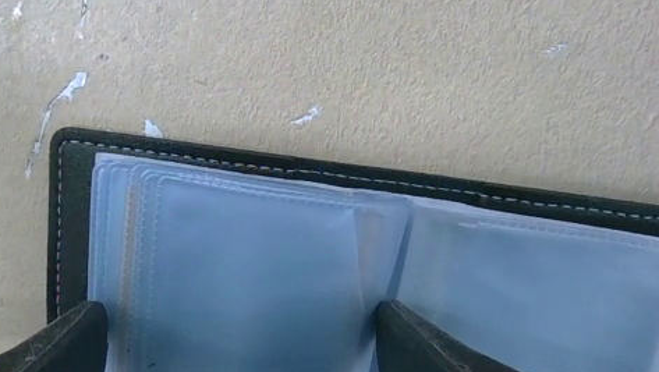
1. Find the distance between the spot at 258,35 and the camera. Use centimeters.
13.8cm
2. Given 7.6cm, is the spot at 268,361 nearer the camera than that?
no
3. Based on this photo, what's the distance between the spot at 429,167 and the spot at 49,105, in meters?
0.091m
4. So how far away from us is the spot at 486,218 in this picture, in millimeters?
142mm
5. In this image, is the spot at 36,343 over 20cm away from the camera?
no
